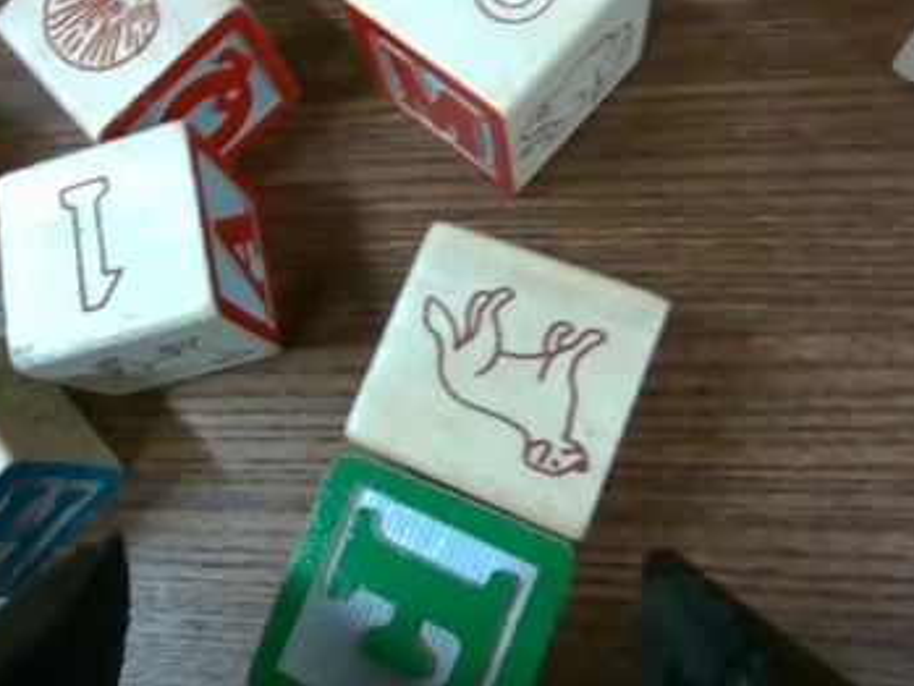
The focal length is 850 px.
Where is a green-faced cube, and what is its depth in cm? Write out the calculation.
Pixel: (428, 582)
Opposite edges: (290, 575), (535, 674)
Apparent span = √((535 − 290)² + (674 − 575)²) = 264 px
Physical span ≈ 3.0 cm
Distance = focal length × physical span / apparent span = 850 × 3.0 / 264 = 9.7 cm
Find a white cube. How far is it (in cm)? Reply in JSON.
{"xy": [504, 1], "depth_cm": 11.6}
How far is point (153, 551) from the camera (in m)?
0.135
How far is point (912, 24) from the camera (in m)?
0.133
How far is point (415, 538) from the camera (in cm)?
9.8
